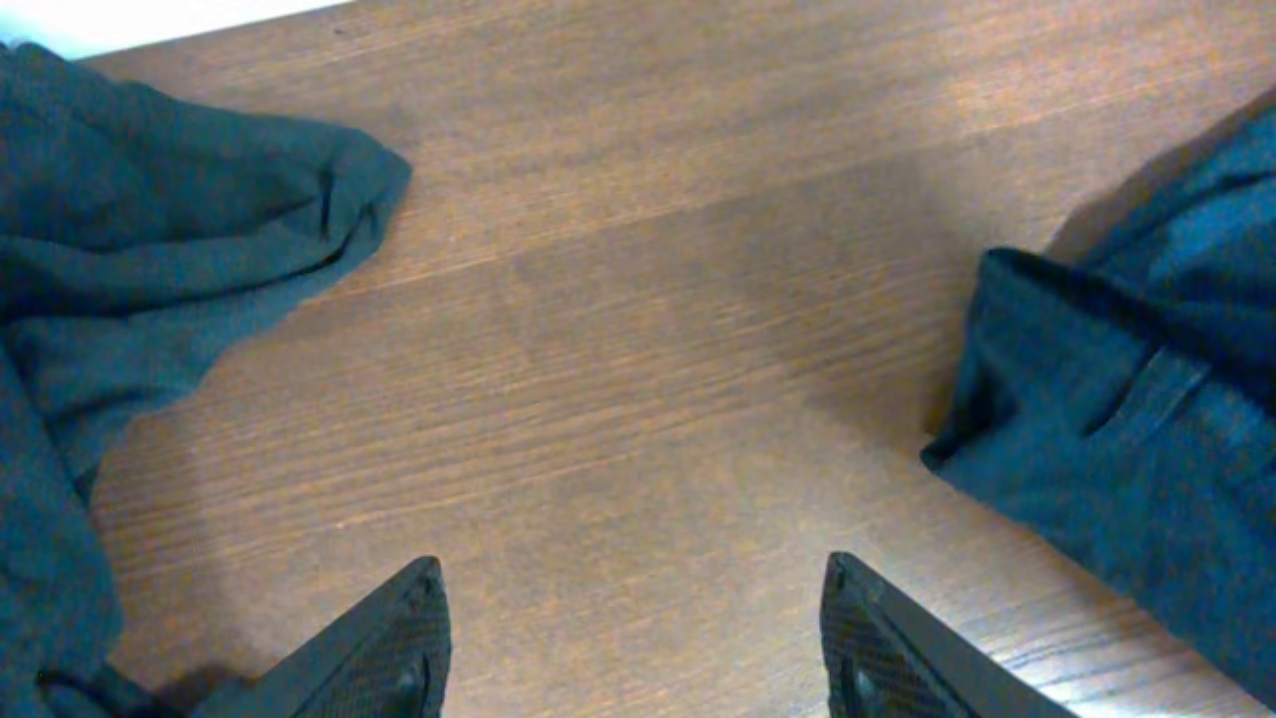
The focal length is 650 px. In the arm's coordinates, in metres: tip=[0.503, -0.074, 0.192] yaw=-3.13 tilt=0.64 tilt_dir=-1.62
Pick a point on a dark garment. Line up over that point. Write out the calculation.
Dark garment: pixel (192, 212)
Where the gripper would land: (618, 515)
Error right in the image: about -0.188 m
Error up in the image: about 0.129 m
Image right, in the arm's axes = (cos(yaw), sin(yaw)) = (cos(-3.13), sin(-3.13)) = (-1.000, -0.012)
Image up, in the arm's axes = (-sin(yaw), cos(yaw)) = (0.012, -1.000)
Move = error right * image right + error up * image up = -0.188 * (-1.000, -0.012) + 0.129 * (0.012, -1.000) = (0.190, -0.127) m
New position = tip + move = (0.503, -0.074) + (0.190, -0.127) = (0.693, -0.201) m
Distance to move = sqrt(0.190^2 + (-0.127)^2) = 0.229 m
Already lined up (within 0.02 m)? 0.229 >= 0.02, so no
